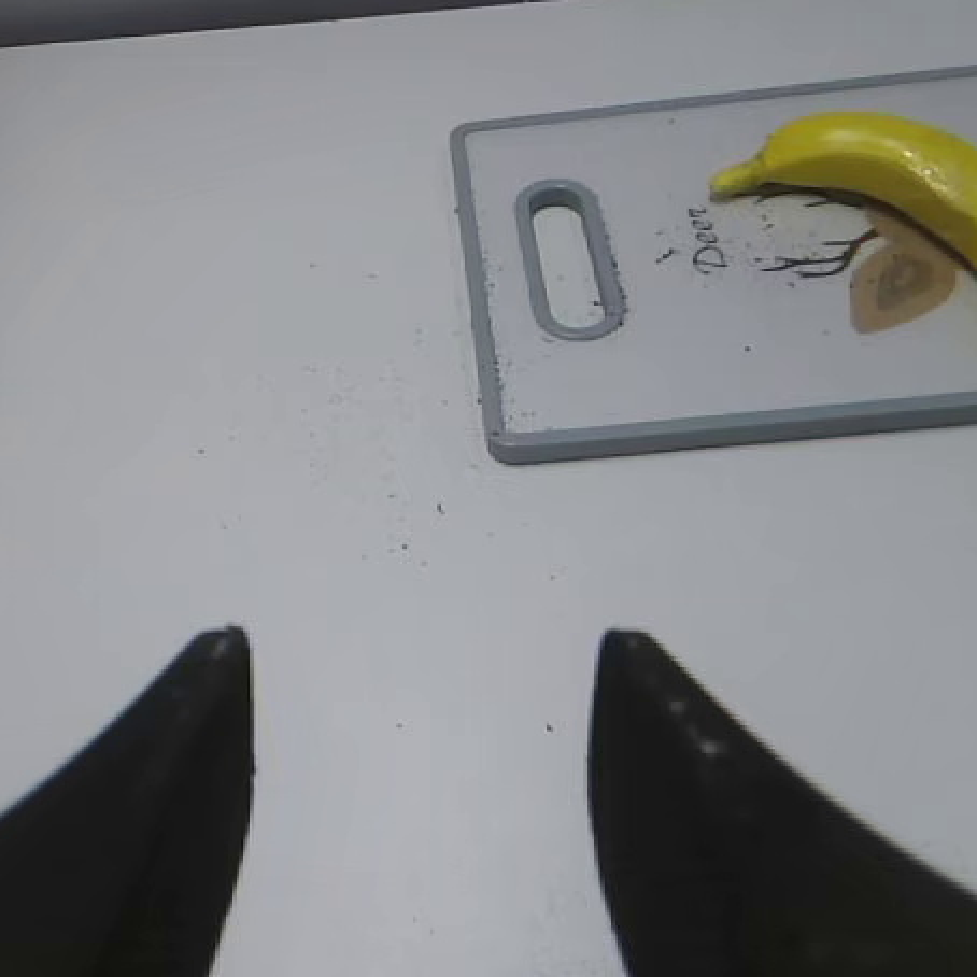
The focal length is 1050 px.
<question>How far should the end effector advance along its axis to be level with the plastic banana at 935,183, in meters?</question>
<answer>0.363 m.</answer>
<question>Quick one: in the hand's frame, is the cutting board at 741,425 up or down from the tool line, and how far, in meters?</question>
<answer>0.072 m down.</answer>
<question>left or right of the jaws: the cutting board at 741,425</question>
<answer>Right.</answer>
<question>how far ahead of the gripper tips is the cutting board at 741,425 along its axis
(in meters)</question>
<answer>0.290 m.</answer>
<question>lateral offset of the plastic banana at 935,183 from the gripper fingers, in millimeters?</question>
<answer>223 mm to the right.</answer>
